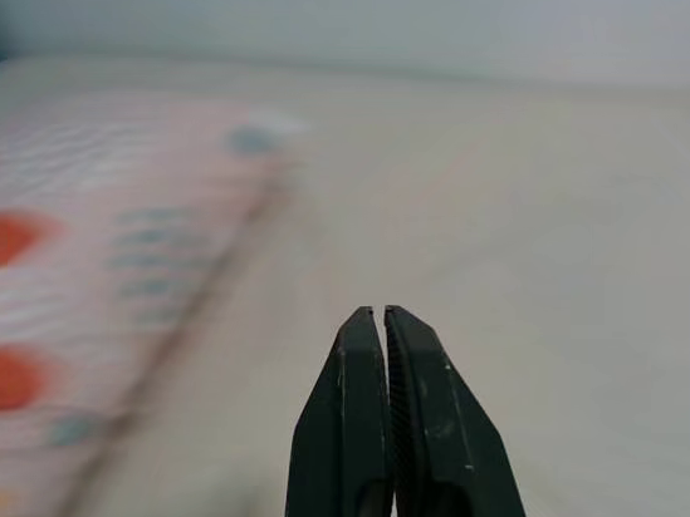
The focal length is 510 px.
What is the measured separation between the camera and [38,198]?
0.347 meters

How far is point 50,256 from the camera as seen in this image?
316mm

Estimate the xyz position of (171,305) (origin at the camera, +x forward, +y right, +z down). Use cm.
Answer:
(37.3, -12.8, 3.5)

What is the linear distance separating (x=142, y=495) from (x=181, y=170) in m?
0.249

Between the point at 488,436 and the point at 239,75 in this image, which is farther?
the point at 239,75

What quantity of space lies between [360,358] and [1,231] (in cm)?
32.5

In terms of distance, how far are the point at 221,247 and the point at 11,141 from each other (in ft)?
0.607

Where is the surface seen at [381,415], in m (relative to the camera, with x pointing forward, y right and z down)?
(0.073, 0.005, 0.023)

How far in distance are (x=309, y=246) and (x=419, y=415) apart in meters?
0.465

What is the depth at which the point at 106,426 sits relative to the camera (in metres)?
0.305

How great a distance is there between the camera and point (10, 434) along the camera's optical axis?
0.258 meters

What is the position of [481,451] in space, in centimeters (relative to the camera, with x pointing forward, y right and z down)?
(7.2, 1.9, 2.7)

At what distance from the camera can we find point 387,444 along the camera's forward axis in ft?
0.230

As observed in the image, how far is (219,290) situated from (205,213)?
0.096 meters

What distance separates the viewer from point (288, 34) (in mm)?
817

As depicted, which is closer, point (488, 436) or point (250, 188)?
point (488, 436)

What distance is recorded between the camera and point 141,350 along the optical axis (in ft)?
1.114

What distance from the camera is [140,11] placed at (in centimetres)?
82.0

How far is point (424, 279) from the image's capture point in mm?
514

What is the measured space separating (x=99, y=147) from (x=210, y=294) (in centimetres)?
16.2

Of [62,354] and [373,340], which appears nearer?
[373,340]

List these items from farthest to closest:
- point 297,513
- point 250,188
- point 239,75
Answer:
point 239,75, point 250,188, point 297,513

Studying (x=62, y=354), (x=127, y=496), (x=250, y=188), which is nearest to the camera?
(x=62, y=354)
